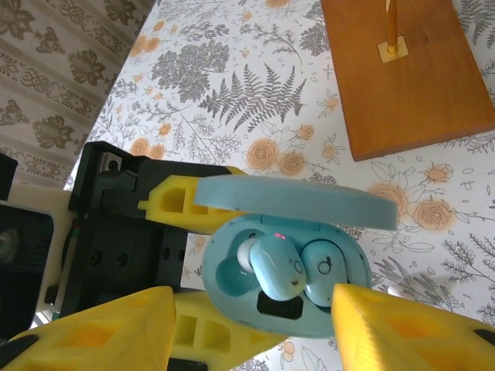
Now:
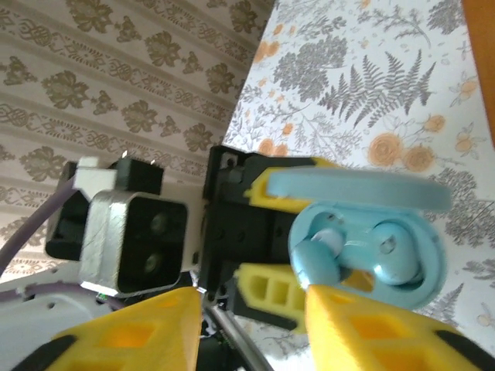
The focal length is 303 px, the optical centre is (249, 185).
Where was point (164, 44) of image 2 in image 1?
[9, 8]
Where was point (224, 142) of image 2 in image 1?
[89, 140]
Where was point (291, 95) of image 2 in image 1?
[170, 94]
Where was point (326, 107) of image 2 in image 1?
[207, 110]
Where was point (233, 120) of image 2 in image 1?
[102, 116]
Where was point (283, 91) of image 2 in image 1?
[162, 89]
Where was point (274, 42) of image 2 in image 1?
[153, 38]
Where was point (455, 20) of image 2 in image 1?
[321, 45]
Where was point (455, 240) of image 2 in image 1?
hidden
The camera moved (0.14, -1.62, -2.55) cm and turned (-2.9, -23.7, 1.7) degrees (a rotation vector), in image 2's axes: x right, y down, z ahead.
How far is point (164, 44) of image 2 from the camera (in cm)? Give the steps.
Same point in image 1: (9, 8)
Lens distortion: small
With the camera's turn undone = (9, 8) rotated by (2.9, 23.7, -1.7) degrees = (162, 29)
Shift in y = 29 - 44 = -15 px
Pixels from centre = 29 - 185 = -156 px
Depth = (focal length * move down - pixels from centre * move ahead) / shift = (303 * (-1.62) - (-156) * (-2.55)) / (-15) = (-490.86 - 397.8) / (-15) = -888.66 / (-15) = 59.2 cm
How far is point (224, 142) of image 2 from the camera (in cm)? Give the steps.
Same point in image 1: (89, 140)
Lens distortion: small
With the camera's turn undone = (89, 140) rotated by (2.9, 23.7, -1.7) degrees = (225, 133)
Shift in y = 133 - 142 = -9 px, too small to triangulate
Estimated depth ≈ 63.3 cm
